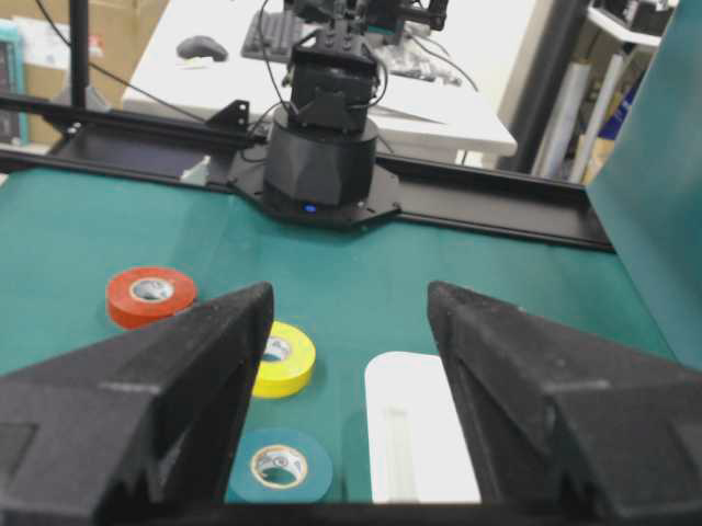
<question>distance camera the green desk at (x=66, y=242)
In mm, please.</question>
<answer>Roughly 693 mm from the viewpoint.</answer>
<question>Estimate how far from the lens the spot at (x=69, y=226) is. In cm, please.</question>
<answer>It's 72 cm away.</answer>
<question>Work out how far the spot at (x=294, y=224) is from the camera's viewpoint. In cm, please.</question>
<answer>81 cm, roughly.</answer>
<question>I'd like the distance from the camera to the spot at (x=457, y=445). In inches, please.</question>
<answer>Estimated at 21 in.</answer>
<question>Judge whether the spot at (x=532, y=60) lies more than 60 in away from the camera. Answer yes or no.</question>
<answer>yes</answer>
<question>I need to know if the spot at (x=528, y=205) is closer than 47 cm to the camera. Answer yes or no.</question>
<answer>no</answer>
